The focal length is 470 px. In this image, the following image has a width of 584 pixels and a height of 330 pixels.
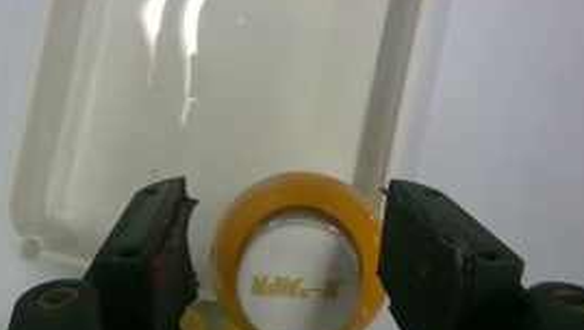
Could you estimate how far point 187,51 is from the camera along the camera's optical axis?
0.938 ft

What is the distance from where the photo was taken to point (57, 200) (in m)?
0.279

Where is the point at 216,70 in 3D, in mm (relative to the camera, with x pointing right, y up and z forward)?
(-46, 56, 284)

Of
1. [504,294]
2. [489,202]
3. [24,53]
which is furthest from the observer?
[24,53]

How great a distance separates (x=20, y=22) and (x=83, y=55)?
5.6 centimetres

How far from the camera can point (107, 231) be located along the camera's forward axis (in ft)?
0.908

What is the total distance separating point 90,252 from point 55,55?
0.387ft

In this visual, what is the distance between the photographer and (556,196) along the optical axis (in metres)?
0.274

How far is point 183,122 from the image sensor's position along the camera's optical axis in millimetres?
282

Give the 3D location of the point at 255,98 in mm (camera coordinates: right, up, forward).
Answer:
(-23, 39, 282)

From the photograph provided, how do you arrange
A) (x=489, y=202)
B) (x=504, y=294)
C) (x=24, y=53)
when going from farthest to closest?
(x=24, y=53)
(x=489, y=202)
(x=504, y=294)

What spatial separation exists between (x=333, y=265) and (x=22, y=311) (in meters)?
0.061

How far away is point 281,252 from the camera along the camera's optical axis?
0.331 feet

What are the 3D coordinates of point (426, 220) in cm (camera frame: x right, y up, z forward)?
(2.5, -1.0, 9.0)

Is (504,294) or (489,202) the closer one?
(504,294)

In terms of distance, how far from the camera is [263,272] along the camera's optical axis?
0.332 feet

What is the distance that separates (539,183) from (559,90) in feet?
0.172

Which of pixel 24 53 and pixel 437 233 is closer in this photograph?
pixel 437 233

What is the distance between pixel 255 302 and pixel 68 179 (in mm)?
224

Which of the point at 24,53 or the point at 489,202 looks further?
the point at 24,53

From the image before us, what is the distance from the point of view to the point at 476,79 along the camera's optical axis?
0.281m

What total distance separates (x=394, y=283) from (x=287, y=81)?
198 mm

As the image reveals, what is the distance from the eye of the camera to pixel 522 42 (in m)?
0.282
